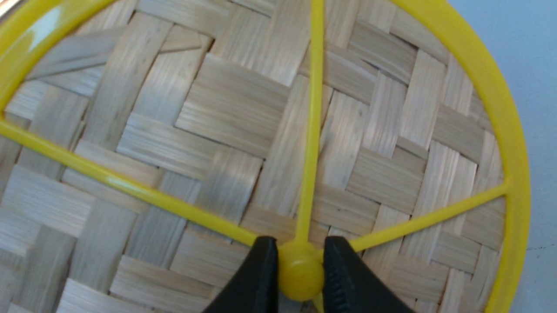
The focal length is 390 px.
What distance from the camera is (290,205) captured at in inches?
5.10

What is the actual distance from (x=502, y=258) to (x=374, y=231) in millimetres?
56

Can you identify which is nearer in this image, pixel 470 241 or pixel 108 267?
pixel 108 267

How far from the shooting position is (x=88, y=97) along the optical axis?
0.12 meters

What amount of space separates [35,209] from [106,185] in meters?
0.02

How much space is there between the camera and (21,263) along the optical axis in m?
0.12

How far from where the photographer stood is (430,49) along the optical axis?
145 mm

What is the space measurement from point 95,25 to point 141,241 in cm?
7.0

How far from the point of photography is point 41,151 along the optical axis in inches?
4.76

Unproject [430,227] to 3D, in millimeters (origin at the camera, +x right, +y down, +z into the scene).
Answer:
(52, 23, 143)

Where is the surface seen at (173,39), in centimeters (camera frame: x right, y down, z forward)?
(-3.7, -4.0, 12.8)

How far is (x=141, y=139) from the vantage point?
125 mm

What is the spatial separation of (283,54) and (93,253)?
0.288 feet

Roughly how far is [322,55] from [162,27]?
0.05 m

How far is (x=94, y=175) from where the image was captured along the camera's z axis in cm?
12.2

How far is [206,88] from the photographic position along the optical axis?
127 mm

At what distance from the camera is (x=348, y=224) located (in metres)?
0.14

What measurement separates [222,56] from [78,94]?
4.6 centimetres

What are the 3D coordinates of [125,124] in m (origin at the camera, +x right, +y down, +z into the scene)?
(-0.051, -0.012, 0.124)

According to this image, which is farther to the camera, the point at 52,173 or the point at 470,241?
the point at 470,241
